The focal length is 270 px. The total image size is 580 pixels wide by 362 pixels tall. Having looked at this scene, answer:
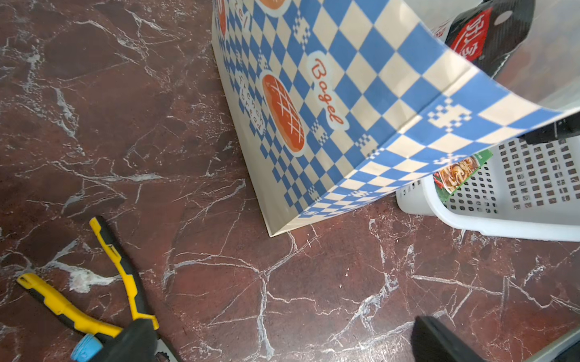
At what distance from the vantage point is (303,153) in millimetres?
180

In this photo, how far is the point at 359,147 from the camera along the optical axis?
0.13 meters

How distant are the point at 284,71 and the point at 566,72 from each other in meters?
0.18

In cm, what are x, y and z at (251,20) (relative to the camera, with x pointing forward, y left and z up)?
(17.5, 2.6, 9.9)

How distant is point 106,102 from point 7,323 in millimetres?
231

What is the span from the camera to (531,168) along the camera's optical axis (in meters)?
0.41

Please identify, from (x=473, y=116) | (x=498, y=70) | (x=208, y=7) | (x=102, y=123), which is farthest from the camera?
(x=208, y=7)

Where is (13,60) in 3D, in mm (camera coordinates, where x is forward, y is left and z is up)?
(311, 330, 135)

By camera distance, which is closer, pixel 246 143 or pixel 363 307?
pixel 246 143

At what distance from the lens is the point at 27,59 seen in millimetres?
316

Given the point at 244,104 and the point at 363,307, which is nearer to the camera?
the point at 244,104

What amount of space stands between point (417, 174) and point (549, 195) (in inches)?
15.42

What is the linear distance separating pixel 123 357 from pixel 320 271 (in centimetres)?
27.9

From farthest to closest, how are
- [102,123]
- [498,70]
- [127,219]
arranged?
[102,123], [127,219], [498,70]

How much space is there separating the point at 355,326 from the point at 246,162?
0.738 ft

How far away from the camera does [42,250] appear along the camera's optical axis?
267mm

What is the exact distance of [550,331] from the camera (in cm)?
39.9

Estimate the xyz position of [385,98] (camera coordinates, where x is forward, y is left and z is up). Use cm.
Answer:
(10.5, -3.7, 3.0)

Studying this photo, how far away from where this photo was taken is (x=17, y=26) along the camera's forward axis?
32.4 cm

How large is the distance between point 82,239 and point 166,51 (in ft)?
0.81

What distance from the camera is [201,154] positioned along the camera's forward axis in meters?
0.34

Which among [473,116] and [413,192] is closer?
[473,116]

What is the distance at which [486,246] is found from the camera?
0.41 metres
